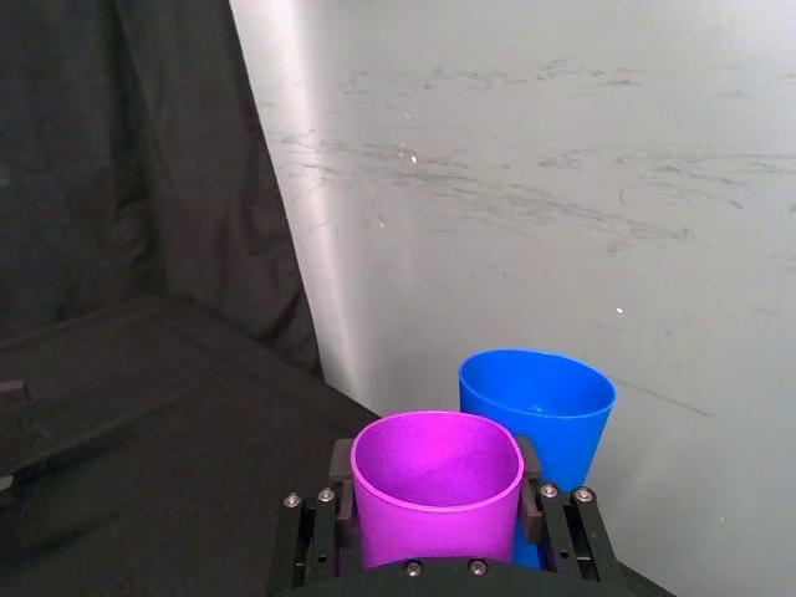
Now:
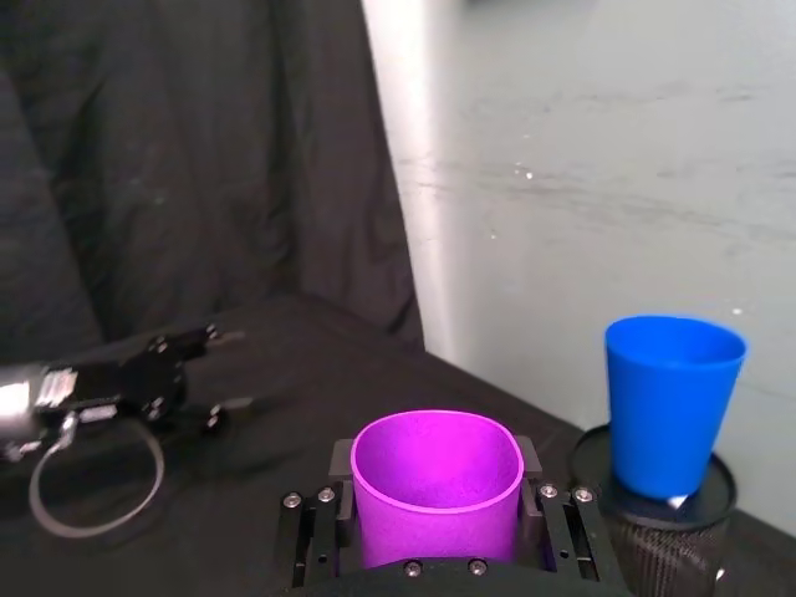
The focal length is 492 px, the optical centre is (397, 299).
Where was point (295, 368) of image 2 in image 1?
[136, 395]
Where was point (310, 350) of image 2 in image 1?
[159, 368]
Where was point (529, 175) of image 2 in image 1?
[413, 159]
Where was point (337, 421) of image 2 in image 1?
[171, 466]
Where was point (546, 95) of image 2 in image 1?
[426, 69]
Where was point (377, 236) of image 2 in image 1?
[255, 226]
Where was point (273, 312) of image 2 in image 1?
[127, 319]
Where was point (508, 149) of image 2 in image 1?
[391, 130]
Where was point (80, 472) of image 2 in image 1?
out of view
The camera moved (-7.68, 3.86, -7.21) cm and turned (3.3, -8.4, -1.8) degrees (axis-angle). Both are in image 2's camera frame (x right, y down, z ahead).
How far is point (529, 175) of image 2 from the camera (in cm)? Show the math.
Same point in image 1: (413, 159)
Lens distortion: small
With the camera's turn undone = (413, 159) rotated by (-3.3, 8.4, 1.8) degrees = (489, 189)
Shift in x = 489 - 529 = -40 px
Pixels from centre = 489 - 397 = 92 px
Depth = (focal length * move right - pixels from centre * move ahead) / shift = (492 * (-7.68) - 92 * (-7.21)) / (-40) = (-3778.56 - (-663.32)) / (-40) = -3115.24 / (-40) = 77.9 cm
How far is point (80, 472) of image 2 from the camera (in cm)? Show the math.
Same point in image 1: out of view, so can't triangulate
Depth ≈ 46.9 cm
